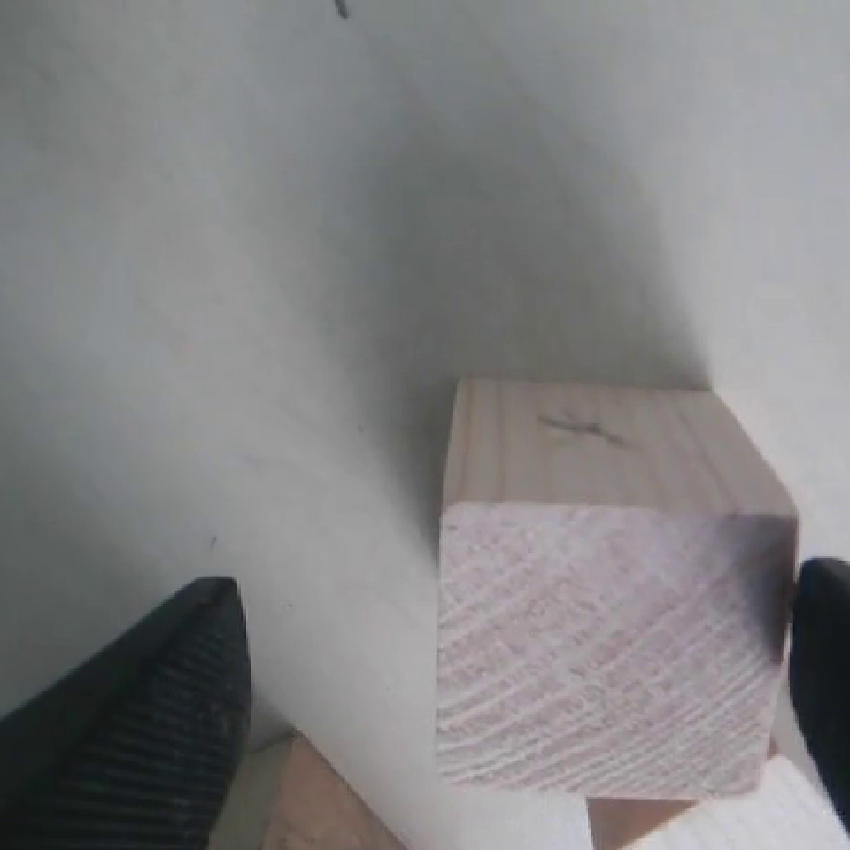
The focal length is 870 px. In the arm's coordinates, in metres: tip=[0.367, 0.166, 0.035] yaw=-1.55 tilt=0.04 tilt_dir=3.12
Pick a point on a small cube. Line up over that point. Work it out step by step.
Small cube: pixel (613, 601)
Where the gripper would land: (514, 627)
Gap right in the image ≈ 0.013 m
Gap up in the image ≈ 0.005 m
Image right, in the arm's axes = (cos(yaw), sin(yaw)) = (cos(-1.55), sin(-1.55)) = (0.021, -1.000)
Image up, in the arm's axes = (-sin(yaw), cos(yaw)) = (1.000, 0.021)
Move = gap right × image right + gap up × image up = 0.013 × (0.021, -1.000) + 0.005 × (1.000, 0.021) = (0.005, -0.013) m
Target = tip + move = (0.367, 0.166) + (0.005, -0.013) = (0.372, 0.153) m
Distance to move = √(0.005² + (-0.013)²) = 0.014 m
Already lined up (within 0.02 m)? 0.014 < 0.02, so yes
